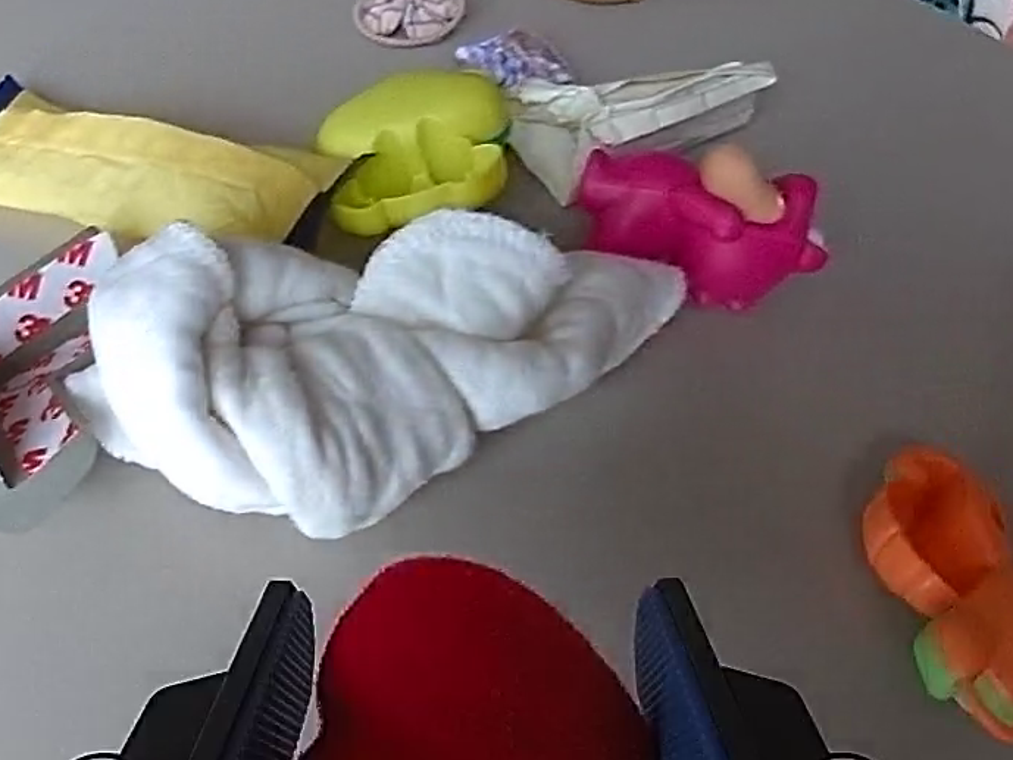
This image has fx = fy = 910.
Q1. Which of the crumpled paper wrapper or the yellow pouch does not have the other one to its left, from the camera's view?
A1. the yellow pouch

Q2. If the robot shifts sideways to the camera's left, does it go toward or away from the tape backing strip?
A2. toward

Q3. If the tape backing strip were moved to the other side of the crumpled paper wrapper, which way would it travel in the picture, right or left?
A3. right

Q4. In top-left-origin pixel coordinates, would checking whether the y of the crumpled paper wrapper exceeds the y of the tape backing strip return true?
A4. no

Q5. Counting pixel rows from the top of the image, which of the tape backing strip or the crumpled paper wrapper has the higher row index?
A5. the tape backing strip

